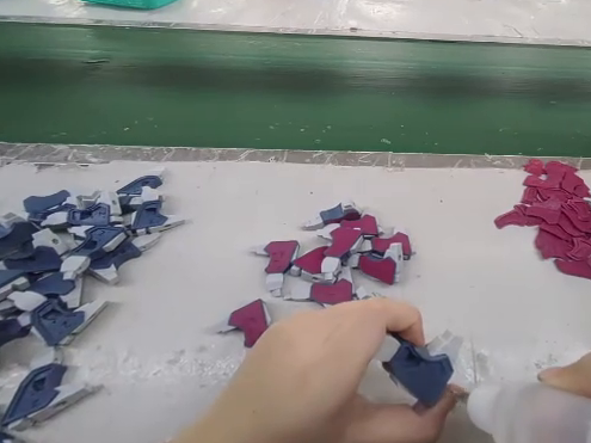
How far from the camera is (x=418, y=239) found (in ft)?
1.212

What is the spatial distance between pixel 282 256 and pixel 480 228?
0.638 ft

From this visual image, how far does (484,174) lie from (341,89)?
0.950 feet

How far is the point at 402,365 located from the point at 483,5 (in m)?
1.002

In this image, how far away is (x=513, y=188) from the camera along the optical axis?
0.384 m

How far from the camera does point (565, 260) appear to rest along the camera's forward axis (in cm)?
33.4

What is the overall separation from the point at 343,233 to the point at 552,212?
22.3cm

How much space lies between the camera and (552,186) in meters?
0.376

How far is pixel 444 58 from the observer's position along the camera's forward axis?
577 mm

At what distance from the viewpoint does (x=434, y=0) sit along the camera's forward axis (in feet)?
2.415

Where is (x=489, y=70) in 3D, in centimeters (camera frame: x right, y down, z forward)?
(33.1, -33.4, 53.5)

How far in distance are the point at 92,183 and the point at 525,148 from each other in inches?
20.30

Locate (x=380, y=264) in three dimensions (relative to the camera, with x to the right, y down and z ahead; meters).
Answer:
(0.076, 0.049, 0.343)

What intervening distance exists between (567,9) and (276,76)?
2.583 ft

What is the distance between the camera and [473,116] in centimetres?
46.8

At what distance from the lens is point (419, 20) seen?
2.185ft

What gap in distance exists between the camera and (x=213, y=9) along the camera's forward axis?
0.753 metres

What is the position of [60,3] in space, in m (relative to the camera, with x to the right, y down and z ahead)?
(-0.508, -0.618, 0.810)
